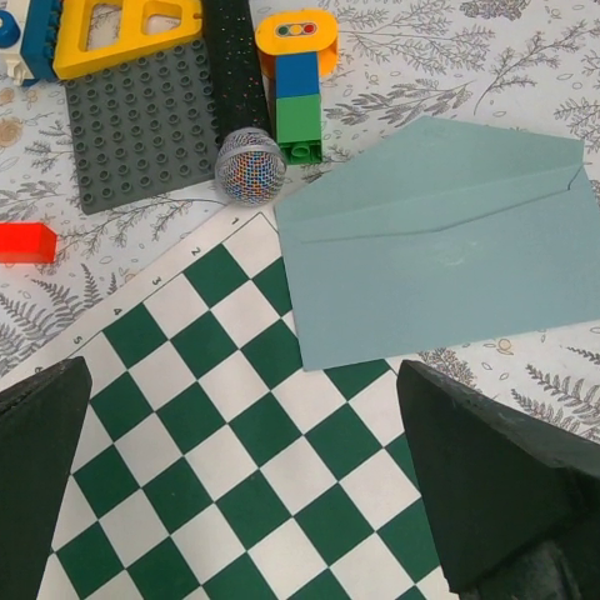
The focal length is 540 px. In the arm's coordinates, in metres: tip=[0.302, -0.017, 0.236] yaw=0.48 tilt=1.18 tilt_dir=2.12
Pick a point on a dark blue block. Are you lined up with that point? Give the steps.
Dark blue block: pixel (296, 65)
Where the gripper would land, going straight down: (298, 432)
Error right in the image ≈ 0.009 m
Error up in the image ≈ 0.265 m
Image right, in the arm's axes = (cos(yaw), sin(yaw)) = (cos(0.48), sin(0.48)) = (0.887, 0.462)
Image up, in the arm's axes = (-sin(yaw), cos(yaw)) = (-0.462, 0.887)
Move = error right · image right + error up · image up = 0.009 · (0.887, 0.462) + 0.265 · (-0.462, 0.887) = (-0.114, 0.239) m
Target = tip + move = (0.302, -0.017) + (-0.114, 0.239) = (0.188, 0.222) m
Distance to move = √((-0.114)² + 0.239²) = 0.265 m
Lined up (within 0.02 m)? 0.265 ≥ 0.02, so no
